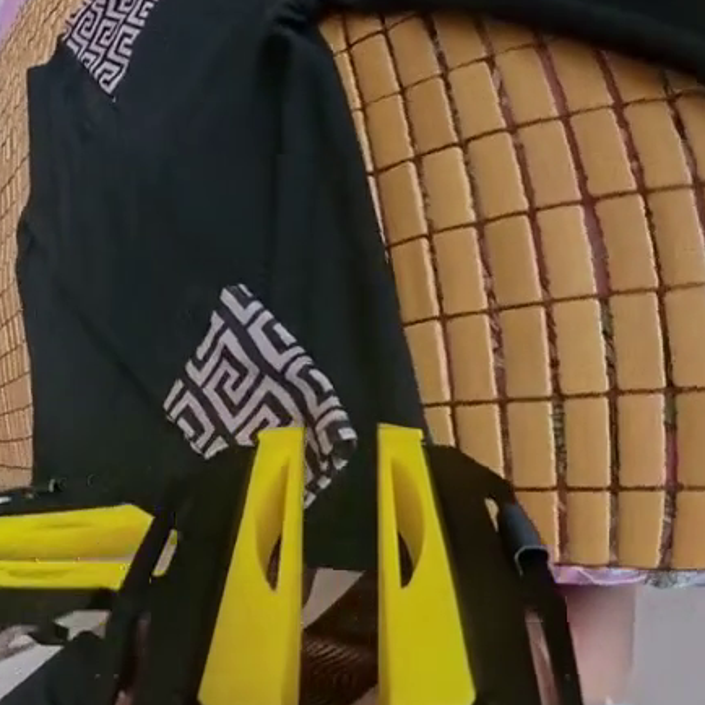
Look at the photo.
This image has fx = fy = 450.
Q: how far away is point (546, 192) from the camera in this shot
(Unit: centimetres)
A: Approximately 18.7 centimetres.
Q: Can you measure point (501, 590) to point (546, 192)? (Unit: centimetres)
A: Straight line: 17.3 centimetres.
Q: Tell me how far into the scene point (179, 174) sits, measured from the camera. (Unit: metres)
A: It's roughly 0.305 metres from the lens.
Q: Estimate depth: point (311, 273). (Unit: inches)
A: Maybe 9.8 inches.
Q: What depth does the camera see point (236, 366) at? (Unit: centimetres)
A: It's about 28.1 centimetres away.
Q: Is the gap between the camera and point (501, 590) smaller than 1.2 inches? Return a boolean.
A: false
